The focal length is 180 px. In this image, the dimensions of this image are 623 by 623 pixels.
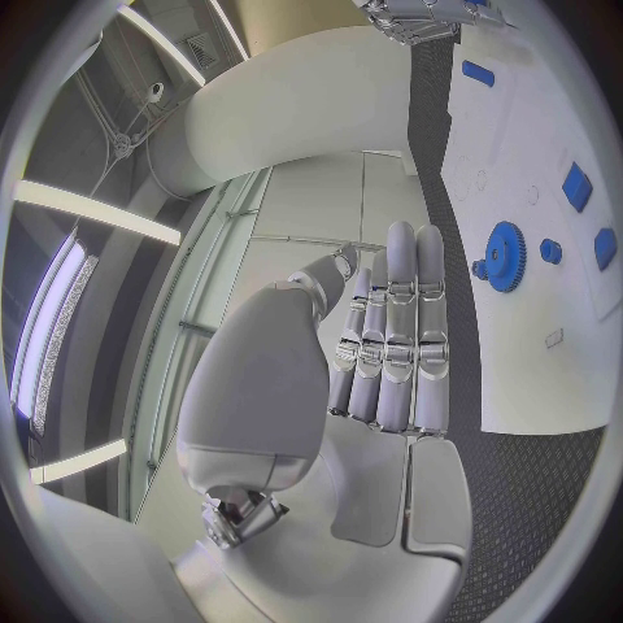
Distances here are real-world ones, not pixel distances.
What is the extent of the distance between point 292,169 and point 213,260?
1041 mm

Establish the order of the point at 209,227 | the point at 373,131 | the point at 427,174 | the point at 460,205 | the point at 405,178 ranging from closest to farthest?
the point at 460,205 < the point at 427,174 < the point at 373,131 < the point at 405,178 < the point at 209,227

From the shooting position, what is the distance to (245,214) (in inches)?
69.22

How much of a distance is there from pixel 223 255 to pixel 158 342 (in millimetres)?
885

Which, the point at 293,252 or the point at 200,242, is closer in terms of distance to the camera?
the point at 293,252

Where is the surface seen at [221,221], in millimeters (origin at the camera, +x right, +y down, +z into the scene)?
(-1088, -862, 1793)

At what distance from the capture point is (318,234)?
1.153 metres

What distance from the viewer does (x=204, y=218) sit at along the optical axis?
1513 millimetres

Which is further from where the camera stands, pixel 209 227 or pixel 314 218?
pixel 209 227

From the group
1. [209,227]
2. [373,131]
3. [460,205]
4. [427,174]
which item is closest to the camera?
[460,205]

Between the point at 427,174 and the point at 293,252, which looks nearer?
the point at 427,174

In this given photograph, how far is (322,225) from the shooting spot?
1.171 meters

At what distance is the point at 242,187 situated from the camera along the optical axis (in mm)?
2005

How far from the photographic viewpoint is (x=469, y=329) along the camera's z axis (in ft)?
0.671

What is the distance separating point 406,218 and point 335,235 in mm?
538

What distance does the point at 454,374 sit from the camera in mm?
242

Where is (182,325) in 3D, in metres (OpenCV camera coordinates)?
(-1.139, 0.081, 1.275)

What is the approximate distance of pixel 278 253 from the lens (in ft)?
3.768

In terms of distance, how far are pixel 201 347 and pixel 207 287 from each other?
497 mm

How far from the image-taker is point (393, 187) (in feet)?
3.942

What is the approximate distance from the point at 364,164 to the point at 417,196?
524mm

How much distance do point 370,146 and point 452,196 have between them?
1134 mm

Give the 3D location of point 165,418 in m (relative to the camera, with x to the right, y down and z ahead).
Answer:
(-1.187, 0.671, 1.016)
